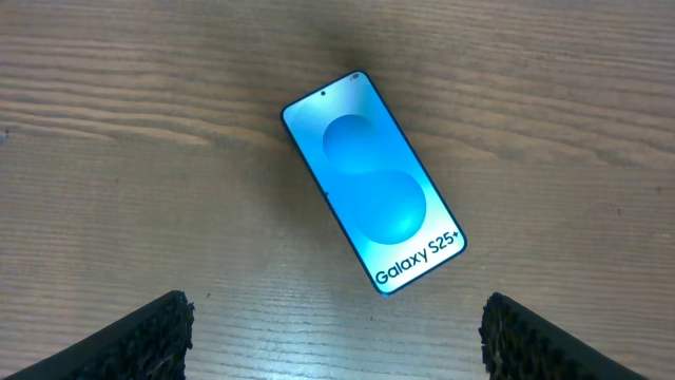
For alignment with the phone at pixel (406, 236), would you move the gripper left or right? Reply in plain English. Going by the photo, right.
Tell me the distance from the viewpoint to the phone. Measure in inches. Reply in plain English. Approximately 9.8 inches.
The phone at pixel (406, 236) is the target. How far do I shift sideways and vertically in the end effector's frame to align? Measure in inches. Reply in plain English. You'd move 1.9 inches to the right and 2.6 inches down.
